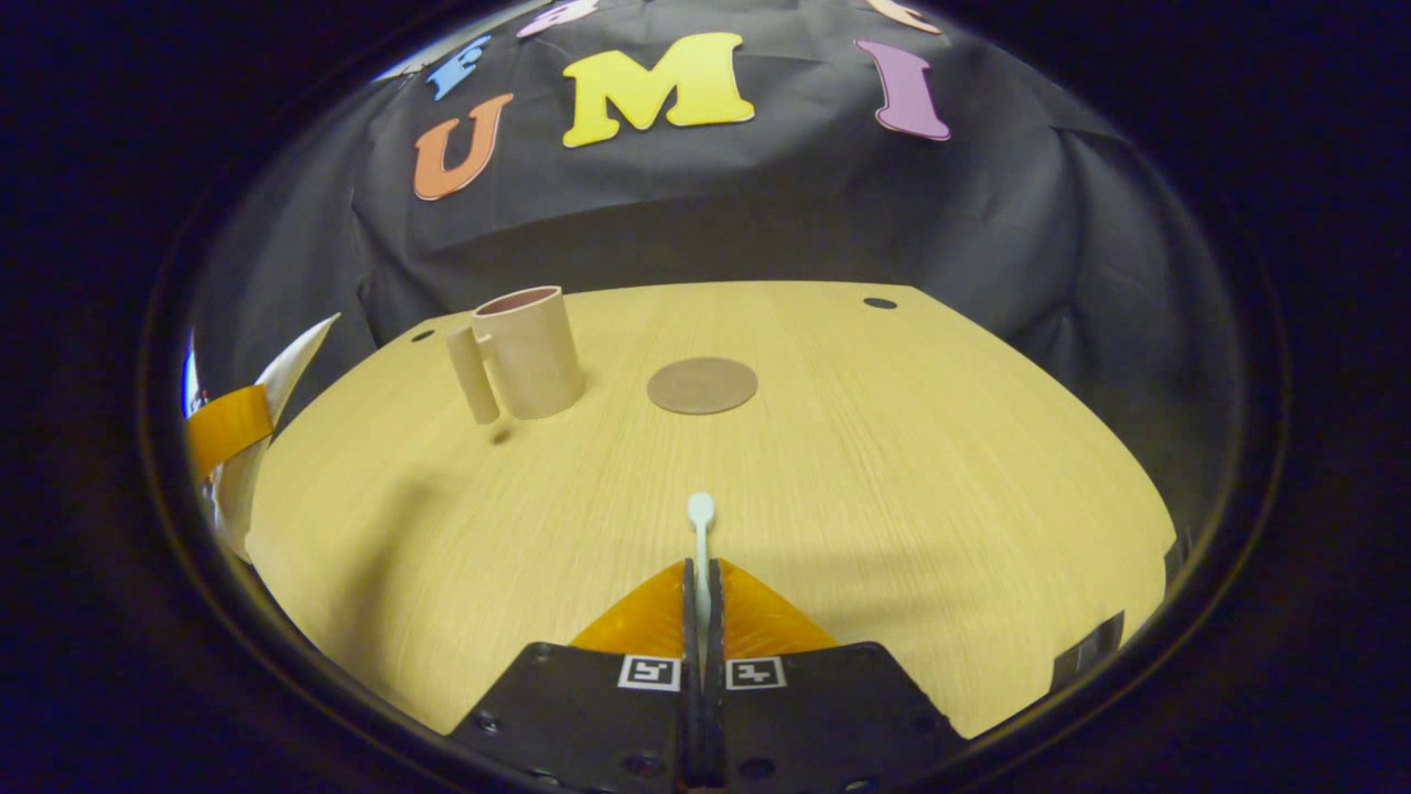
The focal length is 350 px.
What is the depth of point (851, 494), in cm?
18.2
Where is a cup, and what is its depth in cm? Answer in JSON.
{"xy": [512, 343], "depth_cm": 23.1}
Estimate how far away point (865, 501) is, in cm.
17.6
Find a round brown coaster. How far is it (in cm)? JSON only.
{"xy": [698, 384], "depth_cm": 30.4}
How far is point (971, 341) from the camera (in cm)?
36.3
